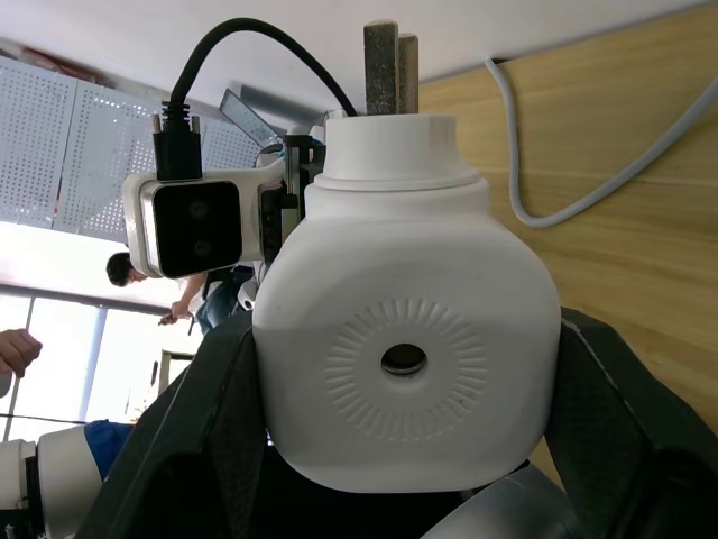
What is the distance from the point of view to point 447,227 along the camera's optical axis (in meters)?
0.075

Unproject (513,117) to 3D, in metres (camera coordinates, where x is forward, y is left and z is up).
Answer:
(0.388, -0.139, 0.139)

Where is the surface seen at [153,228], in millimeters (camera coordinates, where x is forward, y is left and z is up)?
(195, 92, 20)

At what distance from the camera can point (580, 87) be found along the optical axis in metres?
0.332

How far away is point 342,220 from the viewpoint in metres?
0.078

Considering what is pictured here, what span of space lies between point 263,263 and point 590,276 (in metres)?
0.215

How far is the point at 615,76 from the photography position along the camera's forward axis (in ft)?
1.000

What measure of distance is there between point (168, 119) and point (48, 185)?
1.381 metres

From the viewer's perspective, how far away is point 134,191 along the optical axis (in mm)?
200

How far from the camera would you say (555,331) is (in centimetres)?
7.9

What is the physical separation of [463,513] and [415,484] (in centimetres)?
40.5

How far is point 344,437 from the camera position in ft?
0.279

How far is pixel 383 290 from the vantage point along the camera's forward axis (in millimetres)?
75

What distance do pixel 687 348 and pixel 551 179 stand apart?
0.159 m

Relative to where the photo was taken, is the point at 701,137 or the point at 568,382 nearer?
the point at 568,382

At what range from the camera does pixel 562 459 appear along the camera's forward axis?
8.2 centimetres

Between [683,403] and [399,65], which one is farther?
[399,65]

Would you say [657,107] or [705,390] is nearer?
[705,390]

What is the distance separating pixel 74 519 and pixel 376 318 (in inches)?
12.54

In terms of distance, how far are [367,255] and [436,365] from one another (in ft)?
0.080

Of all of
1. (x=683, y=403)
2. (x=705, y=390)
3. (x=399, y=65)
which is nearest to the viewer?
(x=683, y=403)

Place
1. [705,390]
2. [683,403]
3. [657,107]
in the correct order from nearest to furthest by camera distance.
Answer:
[683,403] < [705,390] < [657,107]

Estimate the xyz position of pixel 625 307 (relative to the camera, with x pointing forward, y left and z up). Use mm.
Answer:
(267, -165, -21)
